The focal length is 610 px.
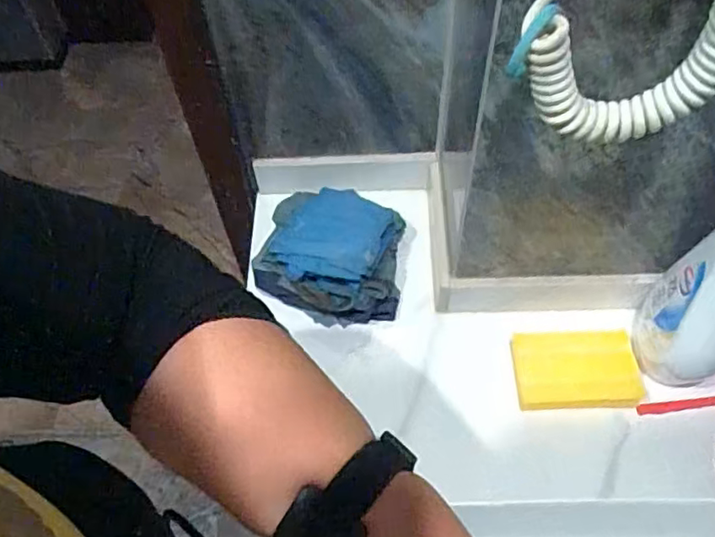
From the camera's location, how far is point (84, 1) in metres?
0.491

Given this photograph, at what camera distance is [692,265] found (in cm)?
48.1

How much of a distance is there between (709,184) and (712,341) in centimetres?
12.6

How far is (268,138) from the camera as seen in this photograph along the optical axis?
652 millimetres

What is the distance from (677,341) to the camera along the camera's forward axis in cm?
50.8

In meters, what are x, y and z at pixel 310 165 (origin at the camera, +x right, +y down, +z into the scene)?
(-0.052, -0.114, 0.677)

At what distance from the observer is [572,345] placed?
22.31 inches

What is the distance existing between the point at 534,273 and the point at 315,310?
0.701 feet

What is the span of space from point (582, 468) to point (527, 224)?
0.709 ft

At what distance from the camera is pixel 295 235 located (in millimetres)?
598

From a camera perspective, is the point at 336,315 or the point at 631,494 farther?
the point at 336,315

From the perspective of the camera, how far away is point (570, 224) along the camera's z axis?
0.522m

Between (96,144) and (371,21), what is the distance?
11.29 inches

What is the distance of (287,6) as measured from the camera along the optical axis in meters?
0.530

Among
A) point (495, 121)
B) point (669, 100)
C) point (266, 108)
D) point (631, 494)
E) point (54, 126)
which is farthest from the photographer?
point (266, 108)

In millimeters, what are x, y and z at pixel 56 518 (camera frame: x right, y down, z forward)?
(-168, 140, 341)

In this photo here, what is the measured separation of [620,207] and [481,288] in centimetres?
14.3

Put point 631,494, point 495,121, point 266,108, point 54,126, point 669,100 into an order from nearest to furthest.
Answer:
point 669,100 → point 495,121 → point 631,494 → point 54,126 → point 266,108

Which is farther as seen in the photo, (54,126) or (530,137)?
(54,126)

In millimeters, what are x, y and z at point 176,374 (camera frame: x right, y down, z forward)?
(-84, 49, 284)

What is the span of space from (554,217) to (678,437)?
0.225 m

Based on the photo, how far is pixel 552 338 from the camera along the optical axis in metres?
0.572

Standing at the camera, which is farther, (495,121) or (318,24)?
(318,24)
